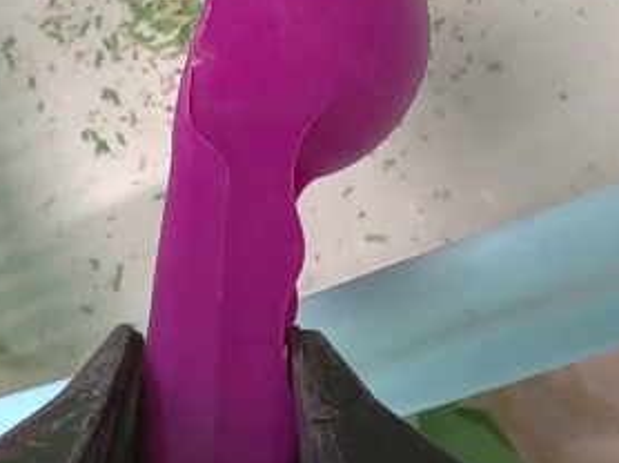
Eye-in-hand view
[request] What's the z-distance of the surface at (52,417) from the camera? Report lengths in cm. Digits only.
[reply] 10.0
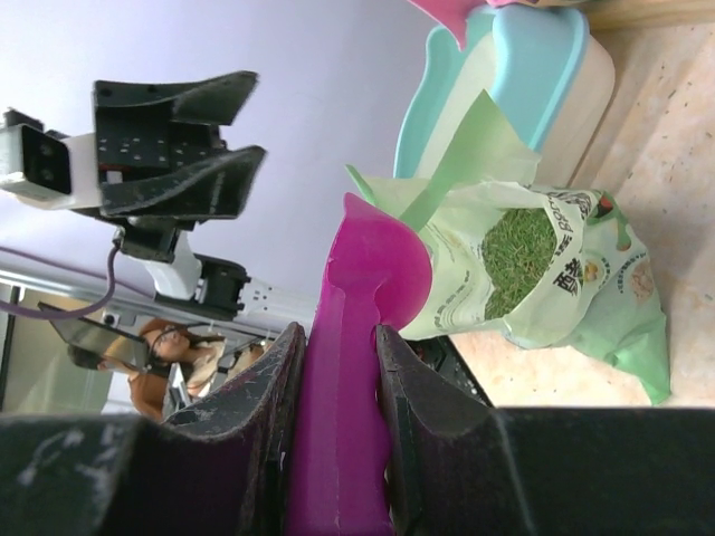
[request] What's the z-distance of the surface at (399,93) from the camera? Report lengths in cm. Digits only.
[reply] 92.9
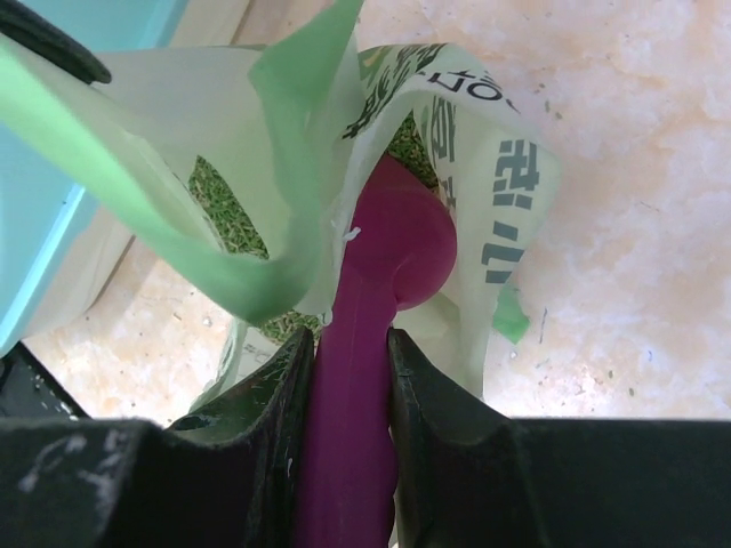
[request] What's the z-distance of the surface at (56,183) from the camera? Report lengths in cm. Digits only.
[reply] 30.0
